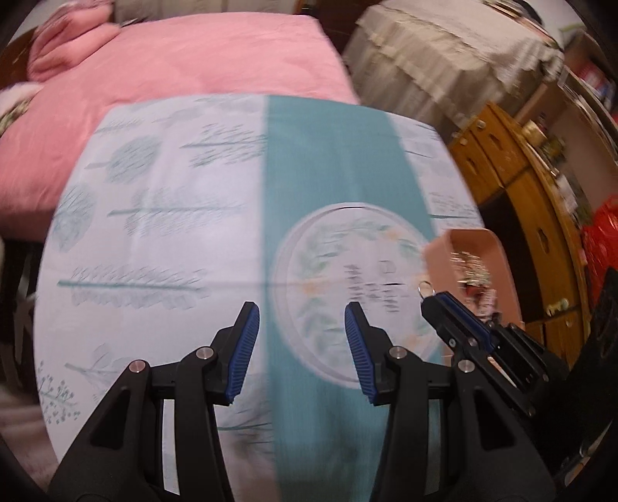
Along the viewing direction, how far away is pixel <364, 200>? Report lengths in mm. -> about 281 millimetres
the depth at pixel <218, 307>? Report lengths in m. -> about 0.194 metres
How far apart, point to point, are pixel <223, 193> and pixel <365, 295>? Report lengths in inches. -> about 7.2 inches
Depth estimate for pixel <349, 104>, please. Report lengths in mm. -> about 378 millimetres
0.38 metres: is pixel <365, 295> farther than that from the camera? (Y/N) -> N
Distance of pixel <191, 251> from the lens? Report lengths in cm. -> about 21.0 centimetres
